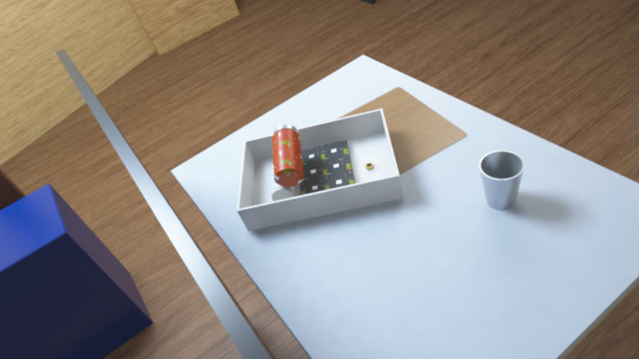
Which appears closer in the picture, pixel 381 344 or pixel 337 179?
pixel 381 344

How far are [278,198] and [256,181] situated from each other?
0.131 meters

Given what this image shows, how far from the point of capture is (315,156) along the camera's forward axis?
4.114 ft

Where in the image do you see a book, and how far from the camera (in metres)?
[326, 168], 1.210 metres

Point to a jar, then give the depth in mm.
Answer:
(287,156), 1124 mm

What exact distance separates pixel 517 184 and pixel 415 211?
225 mm

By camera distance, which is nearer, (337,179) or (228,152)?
(337,179)

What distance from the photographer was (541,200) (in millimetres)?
1004

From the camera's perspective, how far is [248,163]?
4.153 ft

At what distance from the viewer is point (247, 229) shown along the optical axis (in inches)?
45.24

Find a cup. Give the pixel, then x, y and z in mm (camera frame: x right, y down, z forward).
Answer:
(501,168), at (390, -24, 1012)

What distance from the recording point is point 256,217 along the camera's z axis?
1121 mm

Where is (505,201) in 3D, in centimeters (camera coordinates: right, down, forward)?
(38.8, 4.5, 98.4)

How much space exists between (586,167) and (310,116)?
29.45 inches

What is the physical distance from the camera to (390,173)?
1.167 metres

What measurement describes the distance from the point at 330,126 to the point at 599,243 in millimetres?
678

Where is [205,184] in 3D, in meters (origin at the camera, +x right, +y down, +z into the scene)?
(-0.316, 0.012, 1.325)

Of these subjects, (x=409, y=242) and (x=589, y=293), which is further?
(x=409, y=242)

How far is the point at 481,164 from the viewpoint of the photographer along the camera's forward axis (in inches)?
38.61

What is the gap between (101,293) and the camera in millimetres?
1859
